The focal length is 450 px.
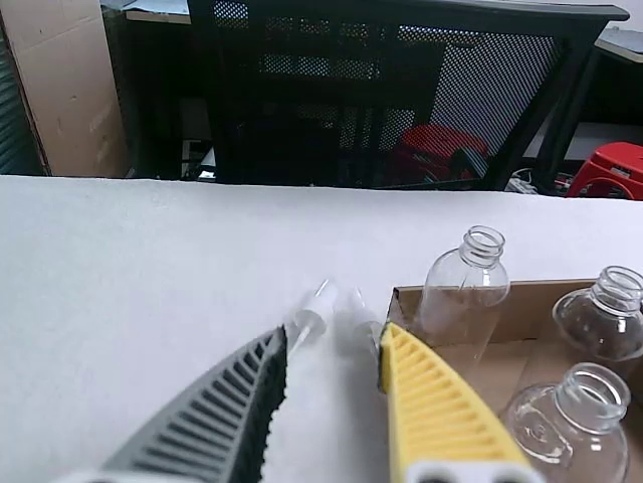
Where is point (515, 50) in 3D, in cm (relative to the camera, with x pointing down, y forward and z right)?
(-23.0, 54.6, 23.1)

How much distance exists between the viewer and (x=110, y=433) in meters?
0.260

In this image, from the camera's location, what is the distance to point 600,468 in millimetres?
230

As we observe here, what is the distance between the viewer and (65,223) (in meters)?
0.423

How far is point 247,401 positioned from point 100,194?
0.434 m

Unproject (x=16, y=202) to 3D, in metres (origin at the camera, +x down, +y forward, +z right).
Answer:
(-0.039, 0.445, -0.300)

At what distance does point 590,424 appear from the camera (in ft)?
0.721

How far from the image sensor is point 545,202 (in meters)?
0.529

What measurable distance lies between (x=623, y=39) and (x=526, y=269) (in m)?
2.178

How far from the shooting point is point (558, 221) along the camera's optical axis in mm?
496

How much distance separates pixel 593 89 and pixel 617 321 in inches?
97.46

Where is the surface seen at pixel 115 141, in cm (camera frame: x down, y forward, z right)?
(-33.6, 151.1, -69.0)

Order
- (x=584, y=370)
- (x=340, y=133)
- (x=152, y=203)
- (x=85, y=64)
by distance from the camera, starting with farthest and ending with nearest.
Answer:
(x=85, y=64)
(x=340, y=133)
(x=152, y=203)
(x=584, y=370)

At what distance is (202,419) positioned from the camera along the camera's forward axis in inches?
3.62

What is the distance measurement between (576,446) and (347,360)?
0.141 meters

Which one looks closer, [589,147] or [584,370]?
[584,370]

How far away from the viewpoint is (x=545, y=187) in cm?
245.2

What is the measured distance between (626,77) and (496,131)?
2066mm

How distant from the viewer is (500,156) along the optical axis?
0.689 m

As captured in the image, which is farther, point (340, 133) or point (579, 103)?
point (579, 103)

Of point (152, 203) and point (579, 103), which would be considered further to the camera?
point (579, 103)

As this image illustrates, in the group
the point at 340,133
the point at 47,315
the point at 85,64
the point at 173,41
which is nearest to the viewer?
the point at 47,315

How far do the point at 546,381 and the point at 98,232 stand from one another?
1.235 feet
